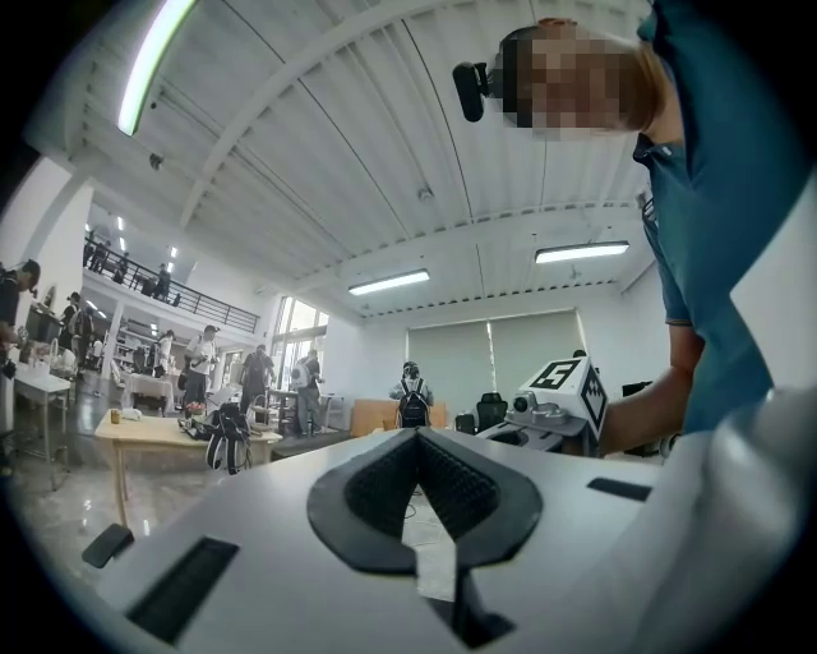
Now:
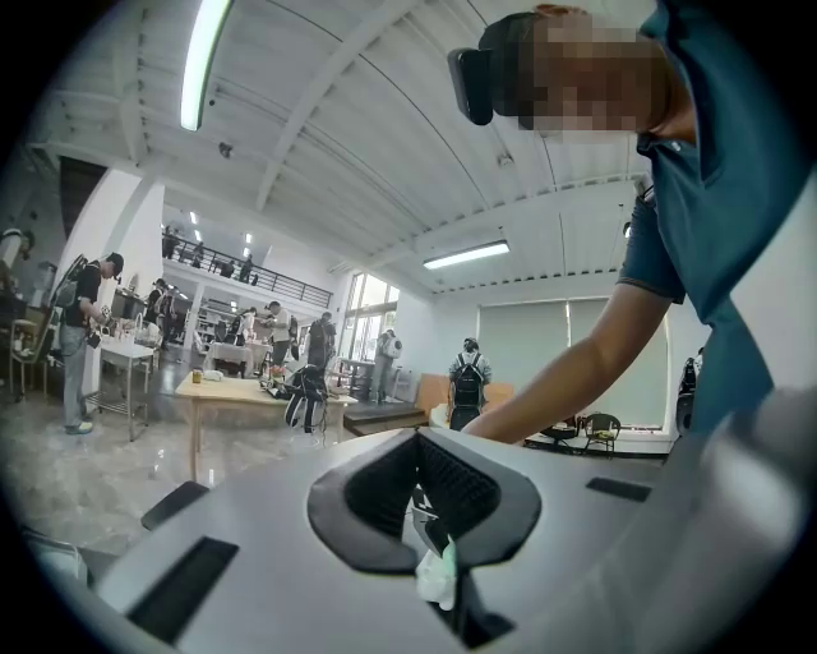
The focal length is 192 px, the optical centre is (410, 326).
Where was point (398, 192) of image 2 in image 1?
[323, 219]
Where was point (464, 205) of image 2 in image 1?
[386, 234]
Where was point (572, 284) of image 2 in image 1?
[492, 305]
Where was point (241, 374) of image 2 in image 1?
[162, 411]
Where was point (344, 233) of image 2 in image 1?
[268, 256]
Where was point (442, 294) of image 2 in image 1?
[371, 318]
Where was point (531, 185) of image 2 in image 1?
[450, 218]
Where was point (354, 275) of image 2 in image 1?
[282, 297]
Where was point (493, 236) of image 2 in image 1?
[414, 265]
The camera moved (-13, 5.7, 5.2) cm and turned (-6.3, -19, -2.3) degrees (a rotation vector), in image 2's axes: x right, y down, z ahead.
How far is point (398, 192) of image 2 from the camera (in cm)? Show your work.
Match in image 1: (323, 219)
Lens distortion: too large to triangulate
Estimated depth ≈ 176.7 cm
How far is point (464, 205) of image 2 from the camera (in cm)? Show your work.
Match in image 1: (386, 234)
Lens distortion: too large to triangulate
Estimated depth ≈ 181.2 cm
